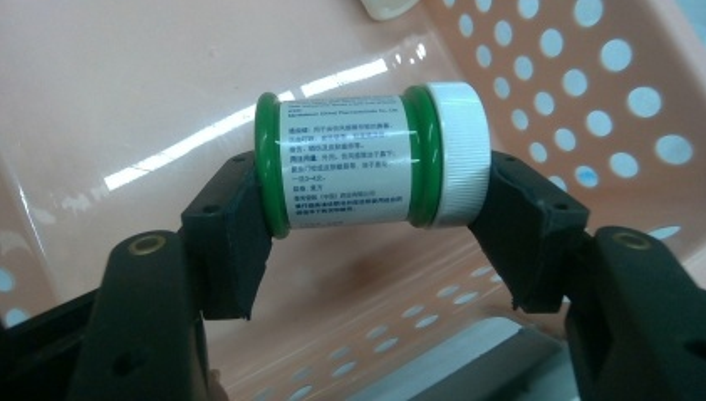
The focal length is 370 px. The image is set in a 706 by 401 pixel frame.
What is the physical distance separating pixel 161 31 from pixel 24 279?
0.113 m

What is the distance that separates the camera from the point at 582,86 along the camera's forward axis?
0.114 m

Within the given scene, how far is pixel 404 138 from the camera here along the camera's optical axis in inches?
3.37

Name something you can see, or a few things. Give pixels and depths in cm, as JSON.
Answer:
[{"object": "small jar", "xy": [366, 158], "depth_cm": 8.3}]

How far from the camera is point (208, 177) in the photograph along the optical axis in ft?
0.504

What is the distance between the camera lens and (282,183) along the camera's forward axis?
8.1cm

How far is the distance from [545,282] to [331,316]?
0.323 ft

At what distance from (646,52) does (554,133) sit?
0.042m

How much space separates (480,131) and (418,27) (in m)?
0.106

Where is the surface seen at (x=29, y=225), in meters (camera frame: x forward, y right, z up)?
(0.144, -0.129, -0.010)

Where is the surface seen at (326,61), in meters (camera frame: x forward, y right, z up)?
(0.164, -0.012, 0.063)

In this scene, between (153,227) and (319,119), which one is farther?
(153,227)

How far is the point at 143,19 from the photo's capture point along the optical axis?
160 mm

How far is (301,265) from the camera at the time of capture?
0.151 metres

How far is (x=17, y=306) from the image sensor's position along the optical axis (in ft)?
0.406

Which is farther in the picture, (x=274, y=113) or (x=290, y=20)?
(x=290, y=20)

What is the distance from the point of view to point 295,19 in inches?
6.52
